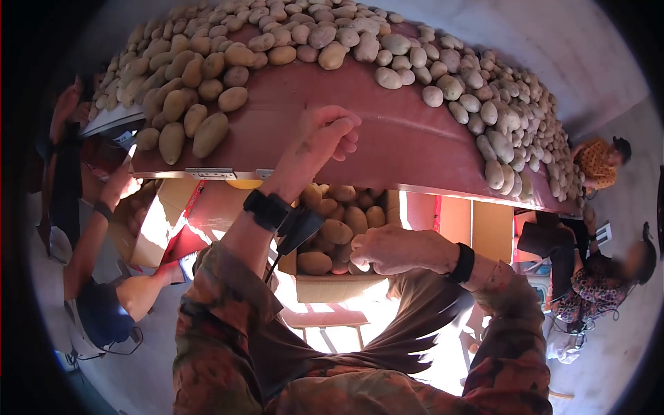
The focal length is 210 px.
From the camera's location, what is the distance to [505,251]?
0.70m

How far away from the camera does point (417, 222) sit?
32.54 inches

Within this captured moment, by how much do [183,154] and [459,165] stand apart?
59.3 cm

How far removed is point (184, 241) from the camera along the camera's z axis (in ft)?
1.93

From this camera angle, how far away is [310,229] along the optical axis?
252 millimetres

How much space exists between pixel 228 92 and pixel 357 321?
77.7 centimetres

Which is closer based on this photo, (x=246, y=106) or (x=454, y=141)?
(x=246, y=106)

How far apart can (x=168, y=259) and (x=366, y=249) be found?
0.69m

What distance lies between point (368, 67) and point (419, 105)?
0.16 meters

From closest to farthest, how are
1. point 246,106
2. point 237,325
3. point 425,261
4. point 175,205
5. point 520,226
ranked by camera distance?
1. point 237,325
2. point 425,261
3. point 246,106
4. point 175,205
5. point 520,226

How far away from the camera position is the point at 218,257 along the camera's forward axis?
0.605 ft

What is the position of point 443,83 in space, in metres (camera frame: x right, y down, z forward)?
(0.245, -0.349, 0.448)

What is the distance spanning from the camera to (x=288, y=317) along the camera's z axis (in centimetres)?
65.5

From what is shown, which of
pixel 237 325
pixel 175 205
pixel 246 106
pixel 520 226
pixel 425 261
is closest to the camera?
pixel 237 325

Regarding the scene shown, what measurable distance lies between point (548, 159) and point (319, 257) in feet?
3.21

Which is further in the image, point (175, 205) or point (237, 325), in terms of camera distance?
point (175, 205)

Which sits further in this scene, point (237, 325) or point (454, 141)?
point (454, 141)

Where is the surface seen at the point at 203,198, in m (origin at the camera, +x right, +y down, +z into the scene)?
(-0.544, -0.059, 0.648)

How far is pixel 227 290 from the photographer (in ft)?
0.60

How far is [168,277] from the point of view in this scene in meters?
0.48

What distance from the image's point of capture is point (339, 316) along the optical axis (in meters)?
0.69

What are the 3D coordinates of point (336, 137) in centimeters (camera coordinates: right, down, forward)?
(-1.6, -8.7, 23.2)

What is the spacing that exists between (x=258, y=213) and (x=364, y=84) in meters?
0.41
